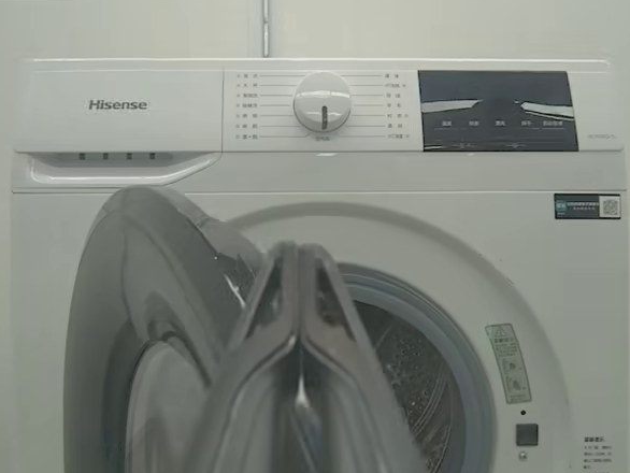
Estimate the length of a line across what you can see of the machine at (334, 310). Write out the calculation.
Real size ≈ 52.5 cm
Edge pixels: (12, 310), (626, 310)
Size in the image = 626 - 12 = 614 px
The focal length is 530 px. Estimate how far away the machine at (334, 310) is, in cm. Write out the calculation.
Distance from the camera = focal length · real size / size in the image = 530 · 52.5 / 614 = 45.3 cm
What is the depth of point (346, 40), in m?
1.00
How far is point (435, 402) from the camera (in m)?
0.48
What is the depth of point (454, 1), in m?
1.00
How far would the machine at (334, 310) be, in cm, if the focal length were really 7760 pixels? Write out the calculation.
Distance from the camera = focal length · real size / size in the image = 7760 · 52.5 / 614 = 663.5 cm
